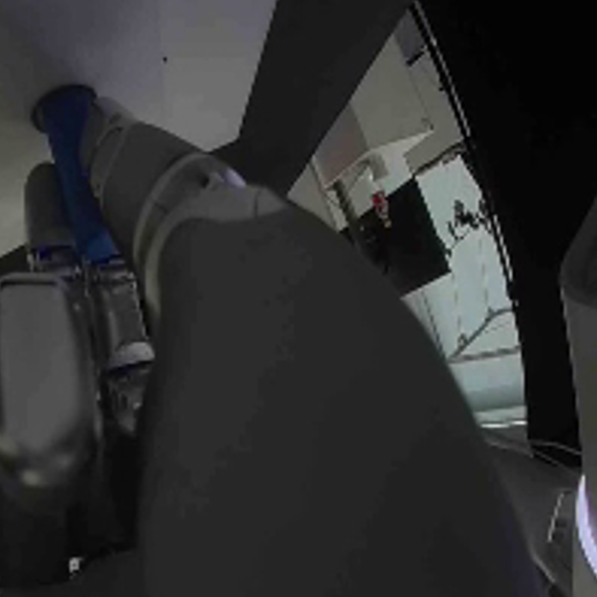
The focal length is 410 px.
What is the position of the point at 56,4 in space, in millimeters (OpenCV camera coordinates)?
(-54, -57, 75)

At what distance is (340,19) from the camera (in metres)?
0.17

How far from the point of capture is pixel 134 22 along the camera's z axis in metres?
0.10

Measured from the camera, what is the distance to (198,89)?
15.5cm

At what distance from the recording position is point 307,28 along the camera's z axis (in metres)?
0.16

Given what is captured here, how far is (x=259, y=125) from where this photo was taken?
0.23 metres

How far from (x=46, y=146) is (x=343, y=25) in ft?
0.45

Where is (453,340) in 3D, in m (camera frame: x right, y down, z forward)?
(1.417, 0.301, 3.661)

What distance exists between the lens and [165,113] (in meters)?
0.15

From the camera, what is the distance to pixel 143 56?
4.51 inches

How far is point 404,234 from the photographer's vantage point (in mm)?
1675

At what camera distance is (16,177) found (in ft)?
0.42

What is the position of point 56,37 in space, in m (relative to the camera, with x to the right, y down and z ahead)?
(-0.060, -0.055, 0.084)
